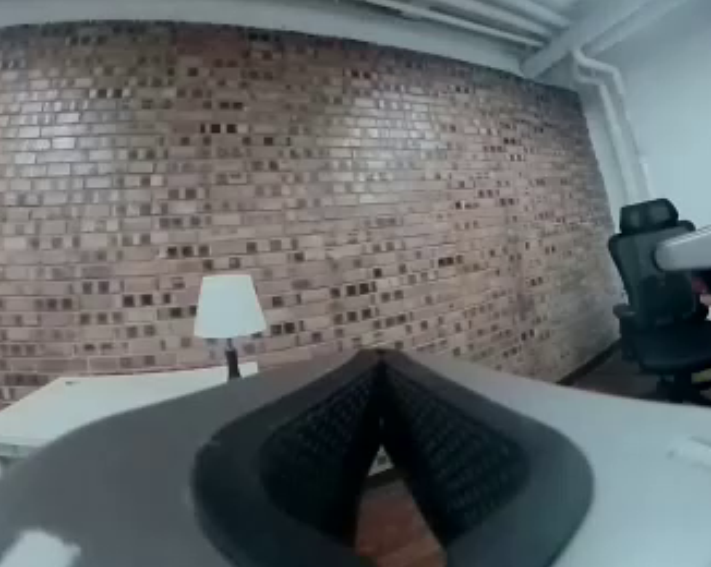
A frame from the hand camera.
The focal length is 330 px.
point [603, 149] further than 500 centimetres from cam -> No
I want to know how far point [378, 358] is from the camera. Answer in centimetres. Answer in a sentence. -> The camera sees point [378, 358] at a depth of 11.3 centimetres.
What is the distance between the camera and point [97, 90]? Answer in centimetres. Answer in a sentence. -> The camera is separated from point [97, 90] by 111.1 centimetres.
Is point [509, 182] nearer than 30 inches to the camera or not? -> No
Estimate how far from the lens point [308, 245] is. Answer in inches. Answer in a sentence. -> Seen from the camera, point [308, 245] lies at a depth of 58.8 inches.
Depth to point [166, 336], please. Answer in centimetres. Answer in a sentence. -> Point [166, 336] sits 128.8 centimetres from the camera.
